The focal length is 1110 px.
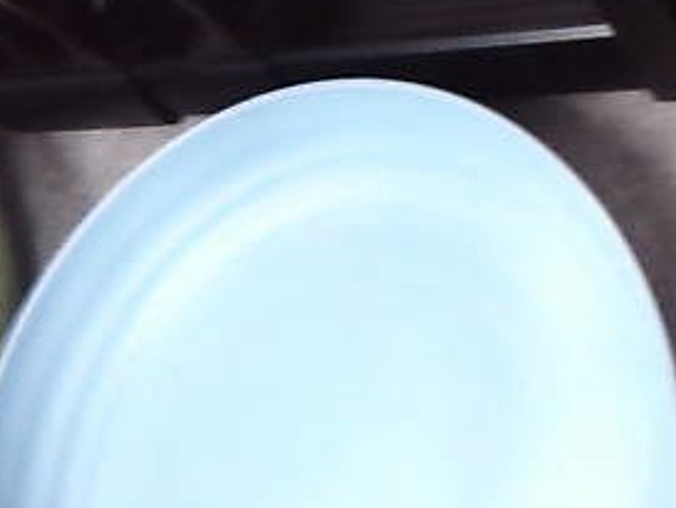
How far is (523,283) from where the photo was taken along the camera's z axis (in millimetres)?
262

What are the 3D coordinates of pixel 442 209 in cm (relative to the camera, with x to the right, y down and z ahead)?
(2.6, -1.1, 28.1)

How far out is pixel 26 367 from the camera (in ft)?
1.053

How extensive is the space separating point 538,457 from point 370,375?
53 millimetres

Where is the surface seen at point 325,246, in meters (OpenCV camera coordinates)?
(-0.003, -0.002, 0.301)

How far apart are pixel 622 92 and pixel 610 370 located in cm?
6.8

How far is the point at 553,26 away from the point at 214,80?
99mm

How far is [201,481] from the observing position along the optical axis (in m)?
0.303

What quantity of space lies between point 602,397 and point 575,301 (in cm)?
2.4

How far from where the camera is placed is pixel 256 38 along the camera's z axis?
0.299 meters

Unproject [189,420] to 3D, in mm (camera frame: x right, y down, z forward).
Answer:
(-40, 45, 312)

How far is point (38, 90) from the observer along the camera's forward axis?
354 mm

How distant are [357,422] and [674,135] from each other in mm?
104

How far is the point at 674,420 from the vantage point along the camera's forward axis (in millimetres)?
214

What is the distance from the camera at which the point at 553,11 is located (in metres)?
0.270

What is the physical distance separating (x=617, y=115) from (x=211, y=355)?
0.423ft

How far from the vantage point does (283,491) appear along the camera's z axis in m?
0.286

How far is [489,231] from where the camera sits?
271 mm
